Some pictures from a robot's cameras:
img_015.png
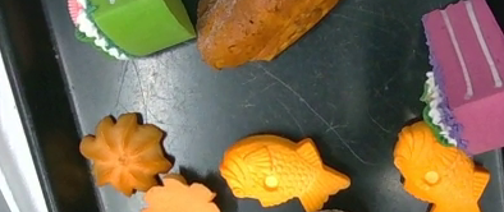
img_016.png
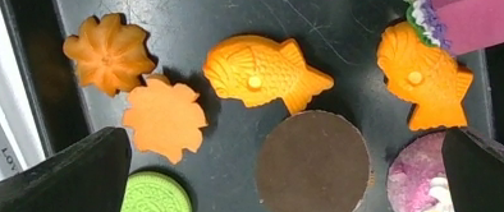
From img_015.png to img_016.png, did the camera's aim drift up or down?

down

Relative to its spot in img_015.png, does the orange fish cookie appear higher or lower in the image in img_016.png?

higher

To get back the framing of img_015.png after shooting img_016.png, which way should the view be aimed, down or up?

up

